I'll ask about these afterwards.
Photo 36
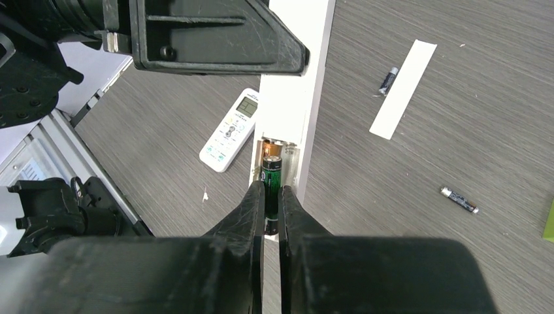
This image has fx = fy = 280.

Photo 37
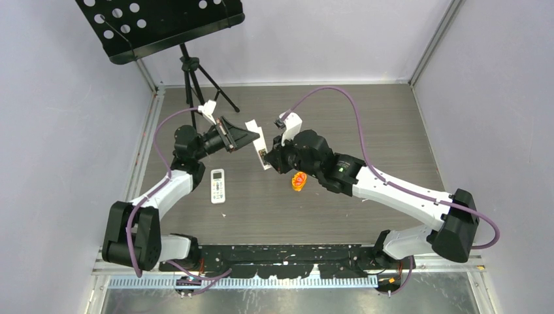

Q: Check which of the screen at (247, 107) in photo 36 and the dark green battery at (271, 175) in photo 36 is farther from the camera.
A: screen
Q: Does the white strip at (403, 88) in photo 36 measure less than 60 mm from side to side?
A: Yes.
